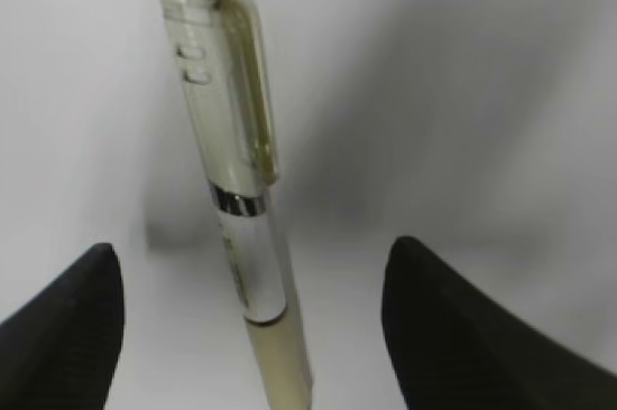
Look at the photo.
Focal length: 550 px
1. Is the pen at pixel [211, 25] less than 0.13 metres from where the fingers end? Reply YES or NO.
YES
